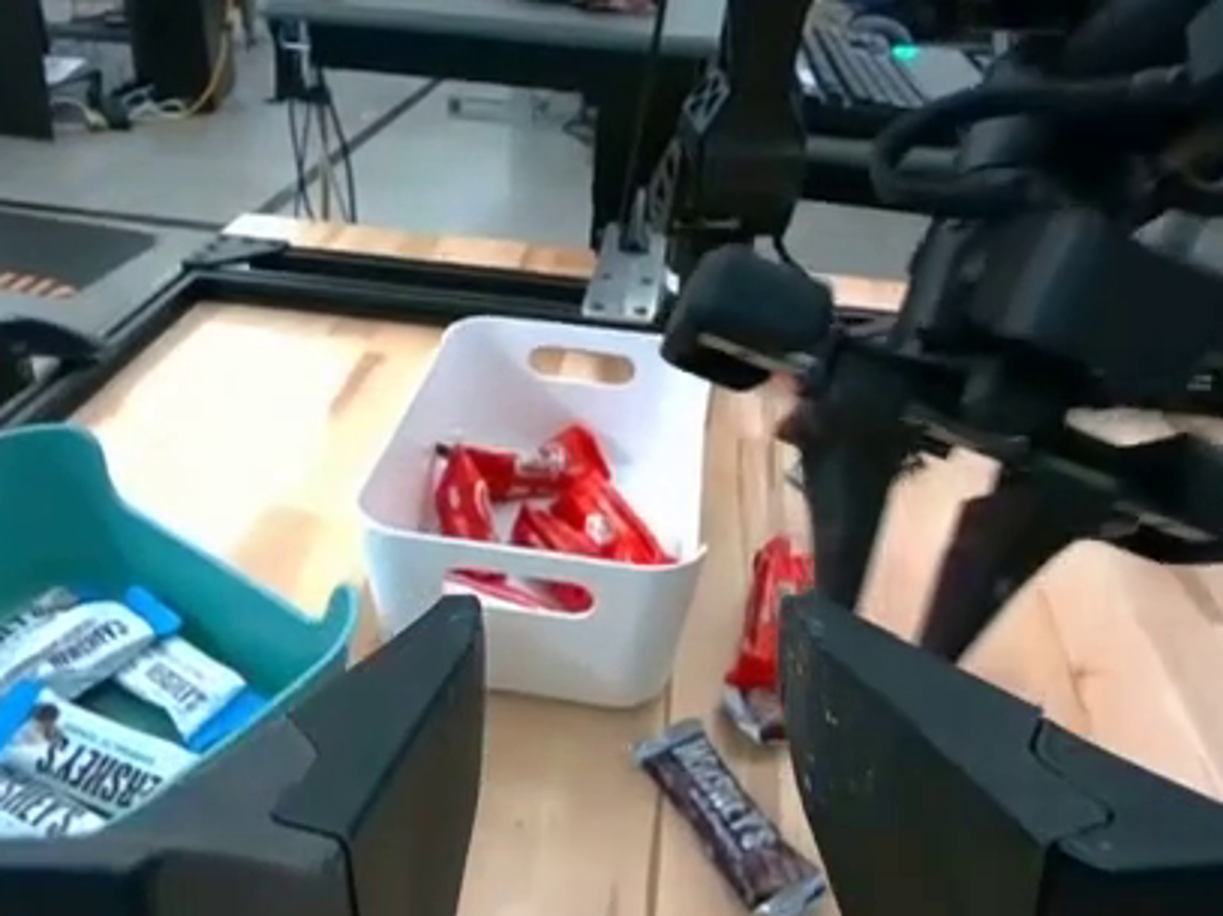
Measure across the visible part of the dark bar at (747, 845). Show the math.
Actual span ≈ 8.0 cm
Endpoints: (659, 736), (803, 914)
Apparent span = √((803 − 659)² + (914 − 736)²) = 229 px
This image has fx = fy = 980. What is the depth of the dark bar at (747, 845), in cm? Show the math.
Depth = focal length × actual span / apparent span = 980 × 8.0 / 229 = 34.2 cm
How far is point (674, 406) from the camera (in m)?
0.51
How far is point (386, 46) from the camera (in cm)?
97.4
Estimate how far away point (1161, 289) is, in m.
0.23
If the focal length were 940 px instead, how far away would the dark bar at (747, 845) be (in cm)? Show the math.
Depth = focal length × actual span / apparent span = 940 × 8.0 / 229 = 32.8 cm
